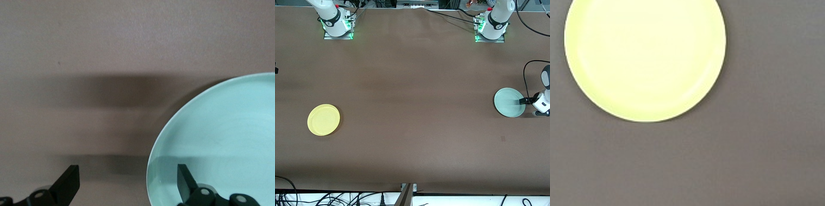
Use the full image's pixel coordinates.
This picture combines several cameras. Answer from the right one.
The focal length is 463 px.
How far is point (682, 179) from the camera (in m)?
0.585
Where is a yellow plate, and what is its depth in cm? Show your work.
Location: (647, 38)
Endpoints: (564, 39), (725, 39)
Apparent span = 725 − 564 = 161 px
Real span ≈ 18.6 cm
Depth = focal length × real span ÷ apparent span = 463 × 18.6 ÷ 161 = 53.5 cm
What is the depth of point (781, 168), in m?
0.579
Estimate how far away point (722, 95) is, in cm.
55.9
